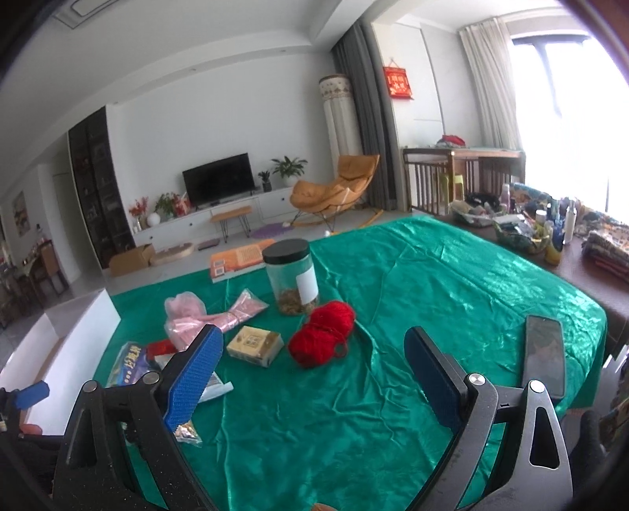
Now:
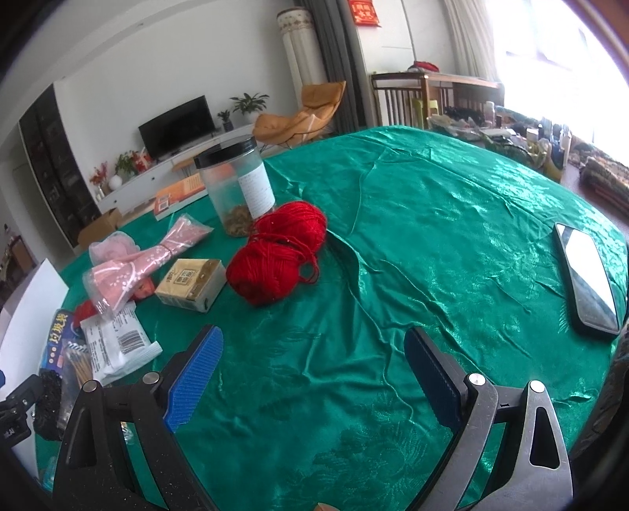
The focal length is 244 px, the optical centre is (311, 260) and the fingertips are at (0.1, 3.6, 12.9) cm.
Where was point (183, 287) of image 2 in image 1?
[252, 348]
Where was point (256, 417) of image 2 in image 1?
[301, 430]
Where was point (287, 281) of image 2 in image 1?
[327, 355]
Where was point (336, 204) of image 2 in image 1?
[363, 298]
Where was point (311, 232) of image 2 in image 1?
[344, 325]
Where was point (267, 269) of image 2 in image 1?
[316, 346]
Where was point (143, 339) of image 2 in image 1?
[218, 379]
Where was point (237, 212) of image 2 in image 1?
[288, 294]
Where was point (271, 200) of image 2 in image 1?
[316, 291]
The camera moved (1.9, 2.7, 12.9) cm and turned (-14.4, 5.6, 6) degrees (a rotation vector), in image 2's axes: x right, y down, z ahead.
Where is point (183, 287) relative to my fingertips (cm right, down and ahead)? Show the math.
Match in image 1: (252, 348)
Lens distortion: too large to triangulate
Estimated depth ~ 22.4 cm
Right of the camera ~ -13.1 cm
Down from the camera ~ 2.8 cm
Offset = (right, down, depth) - fingertips = (-13.1, 2.8, 22.4) - (0.1, 3.6, 12.9) = (-13.2, -0.8, 9.5) cm
Between the fingers? no
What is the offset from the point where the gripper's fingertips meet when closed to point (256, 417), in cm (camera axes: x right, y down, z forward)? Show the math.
Match in image 1: (301, 430)
Lens distortion: too large to triangulate
Estimated depth ~ 13.9 cm
Right of the camera ~ -3.7 cm
Down from the camera ~ 10.8 cm
Offset = (right, down, depth) - fingertips = (-3.7, 10.8, 13.9) - (0.1, 3.6, 12.9) = (-3.8, 7.2, 1.0) cm
Between the fingers? no
